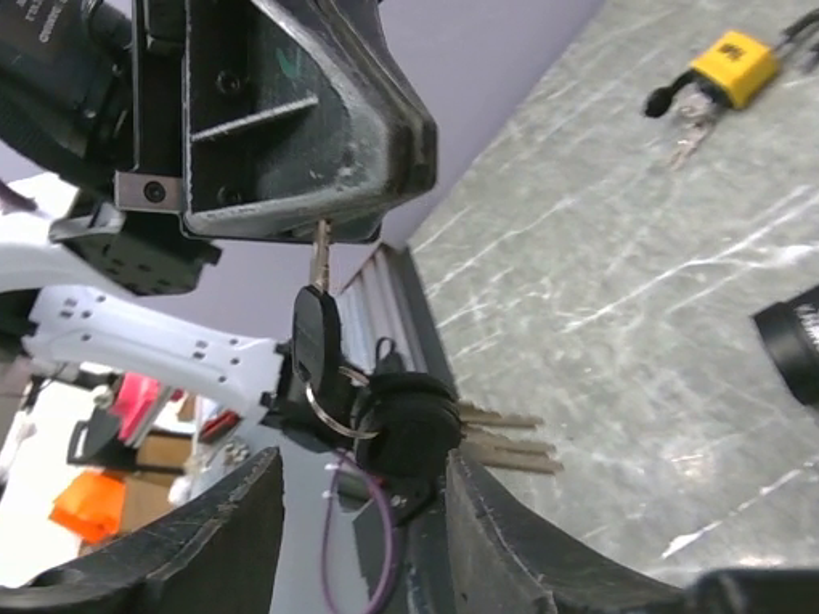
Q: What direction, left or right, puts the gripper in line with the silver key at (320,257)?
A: Left.
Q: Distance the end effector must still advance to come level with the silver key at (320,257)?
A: Approx. 4.3 cm.
